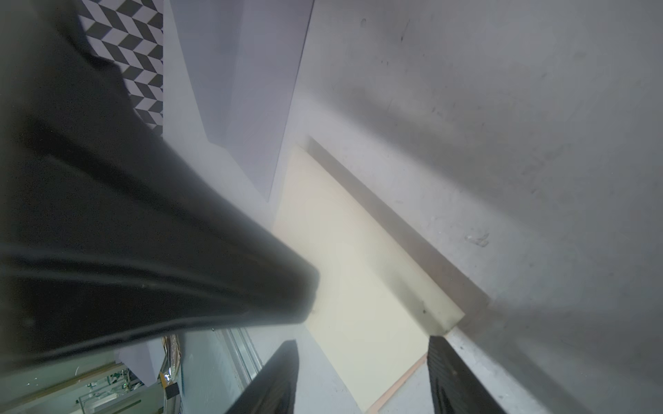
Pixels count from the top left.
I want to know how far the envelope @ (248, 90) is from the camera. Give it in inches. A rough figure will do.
8
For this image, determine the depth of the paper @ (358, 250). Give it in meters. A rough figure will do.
0.13
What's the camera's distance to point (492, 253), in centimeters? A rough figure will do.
9
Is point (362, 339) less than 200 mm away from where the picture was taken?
Yes
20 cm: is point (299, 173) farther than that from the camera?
No
